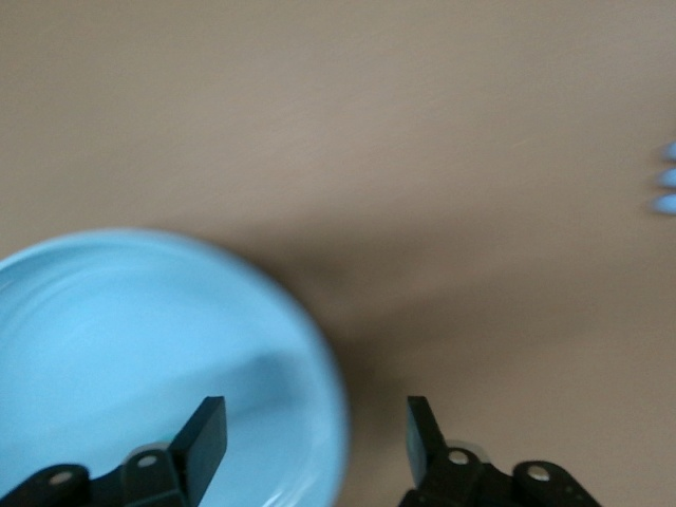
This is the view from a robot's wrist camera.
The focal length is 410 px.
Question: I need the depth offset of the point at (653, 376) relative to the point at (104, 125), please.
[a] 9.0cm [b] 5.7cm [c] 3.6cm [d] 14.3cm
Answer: c

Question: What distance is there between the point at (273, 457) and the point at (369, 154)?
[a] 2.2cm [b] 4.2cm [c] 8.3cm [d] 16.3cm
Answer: d

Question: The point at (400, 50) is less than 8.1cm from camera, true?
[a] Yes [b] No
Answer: b

